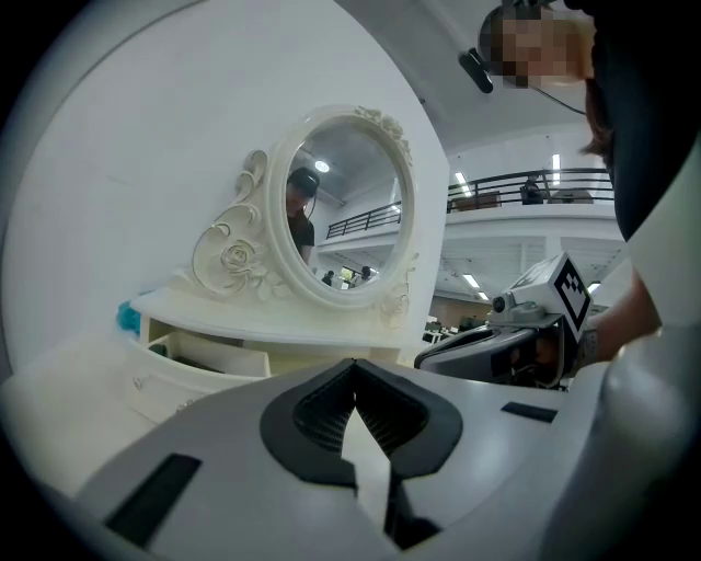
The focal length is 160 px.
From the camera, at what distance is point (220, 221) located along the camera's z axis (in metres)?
0.257

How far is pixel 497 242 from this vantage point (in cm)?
221.9

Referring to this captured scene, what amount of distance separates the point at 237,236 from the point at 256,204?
75 mm

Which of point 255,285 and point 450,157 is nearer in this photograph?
point 255,285

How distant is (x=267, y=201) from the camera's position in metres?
0.297

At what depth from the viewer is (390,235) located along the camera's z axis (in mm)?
609

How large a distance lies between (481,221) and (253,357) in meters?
3.165

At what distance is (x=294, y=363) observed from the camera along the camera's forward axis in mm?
332

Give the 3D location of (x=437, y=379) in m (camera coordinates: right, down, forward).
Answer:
(0.040, 0.047, 0.066)

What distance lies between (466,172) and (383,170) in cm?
437.5

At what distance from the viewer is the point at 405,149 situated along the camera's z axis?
0.525m

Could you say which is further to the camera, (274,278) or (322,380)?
(274,278)

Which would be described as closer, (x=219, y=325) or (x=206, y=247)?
(x=219, y=325)

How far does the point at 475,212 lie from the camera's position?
226.6cm

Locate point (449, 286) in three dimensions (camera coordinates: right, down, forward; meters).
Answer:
(2.894, 0.213, 4.517)

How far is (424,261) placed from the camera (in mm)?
704

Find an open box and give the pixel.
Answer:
[181, 361]

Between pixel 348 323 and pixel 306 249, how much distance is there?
0.780 ft
